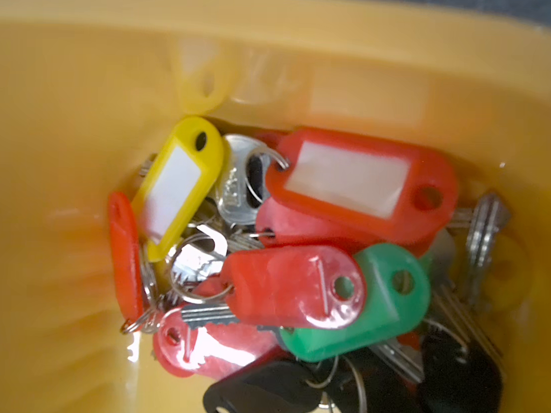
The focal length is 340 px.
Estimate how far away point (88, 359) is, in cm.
13.3
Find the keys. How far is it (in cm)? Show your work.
Pixel: (303, 280)
Edge pixels: (273, 248), (273, 326)
Size in pixels = 326 - 248 = 78 px
Actual size ~ 2.1 cm
Distance from the camera = focal length * actual size / size in pixels = 340 * 2.1 / 78 = 9.2 cm
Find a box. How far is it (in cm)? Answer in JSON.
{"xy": [6, 11], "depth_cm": 5.3}
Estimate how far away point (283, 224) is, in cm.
9.3
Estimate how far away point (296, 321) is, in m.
0.092
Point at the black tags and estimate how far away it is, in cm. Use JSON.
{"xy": [266, 396], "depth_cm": 10.4}
